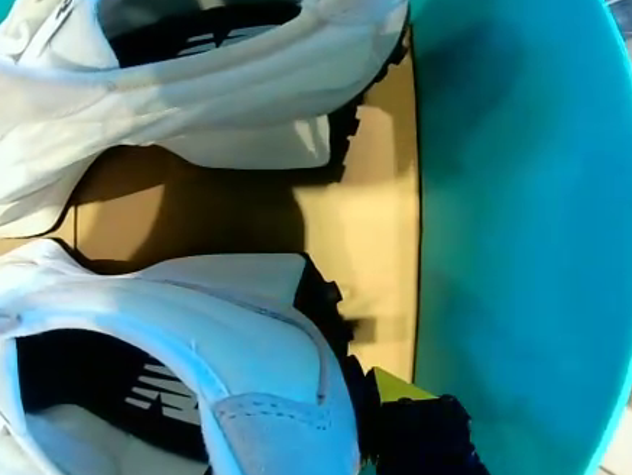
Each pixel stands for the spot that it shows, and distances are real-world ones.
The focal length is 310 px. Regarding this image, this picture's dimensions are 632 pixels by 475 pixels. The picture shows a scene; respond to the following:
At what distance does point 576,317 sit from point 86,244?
23.2 cm

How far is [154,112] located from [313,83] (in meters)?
0.05

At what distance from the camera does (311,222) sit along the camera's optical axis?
0.540ft

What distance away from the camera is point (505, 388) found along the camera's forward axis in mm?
96

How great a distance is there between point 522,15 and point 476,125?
5.9 centimetres

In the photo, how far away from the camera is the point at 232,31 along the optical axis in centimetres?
11.2

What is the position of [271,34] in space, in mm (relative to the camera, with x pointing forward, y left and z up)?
(66, 13, 53)

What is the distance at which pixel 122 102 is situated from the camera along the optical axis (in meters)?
0.07

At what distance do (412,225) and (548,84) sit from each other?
11.3cm

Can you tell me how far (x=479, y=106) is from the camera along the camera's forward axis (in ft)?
0.38

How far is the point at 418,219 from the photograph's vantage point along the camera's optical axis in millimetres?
175

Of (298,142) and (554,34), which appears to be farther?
(298,142)

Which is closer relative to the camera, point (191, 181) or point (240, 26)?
point (240, 26)

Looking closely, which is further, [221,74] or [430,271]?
[430,271]

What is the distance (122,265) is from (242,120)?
0.11 meters

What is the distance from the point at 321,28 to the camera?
0.07 m

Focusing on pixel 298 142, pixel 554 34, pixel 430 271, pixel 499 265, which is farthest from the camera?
pixel 430 271

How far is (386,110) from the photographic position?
171mm

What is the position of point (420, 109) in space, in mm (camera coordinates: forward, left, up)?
(171, -63, 81)

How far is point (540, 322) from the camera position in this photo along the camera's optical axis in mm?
83

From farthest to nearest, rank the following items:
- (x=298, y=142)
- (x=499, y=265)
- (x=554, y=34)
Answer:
(x=298, y=142)
(x=499, y=265)
(x=554, y=34)

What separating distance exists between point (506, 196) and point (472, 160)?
2.9cm

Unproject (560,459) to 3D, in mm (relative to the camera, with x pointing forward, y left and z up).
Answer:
(58, -82, -77)
